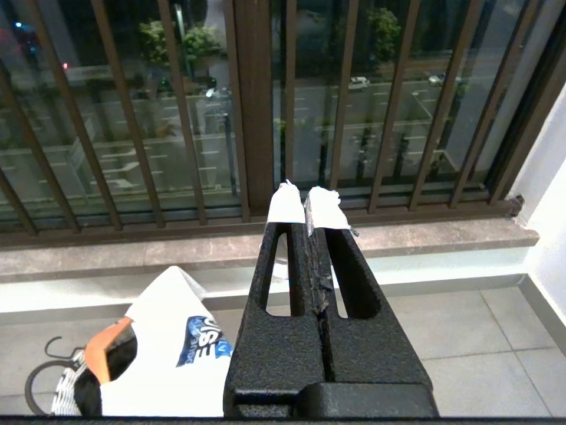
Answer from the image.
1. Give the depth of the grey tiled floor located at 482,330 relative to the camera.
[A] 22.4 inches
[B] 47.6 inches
B
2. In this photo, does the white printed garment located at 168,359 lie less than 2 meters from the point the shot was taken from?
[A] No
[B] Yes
B
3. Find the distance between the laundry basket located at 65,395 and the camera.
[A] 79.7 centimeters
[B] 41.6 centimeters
A
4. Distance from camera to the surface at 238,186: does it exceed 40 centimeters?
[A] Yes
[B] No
A
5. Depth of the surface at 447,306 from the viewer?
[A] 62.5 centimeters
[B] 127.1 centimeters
B
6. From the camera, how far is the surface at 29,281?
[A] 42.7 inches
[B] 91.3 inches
A
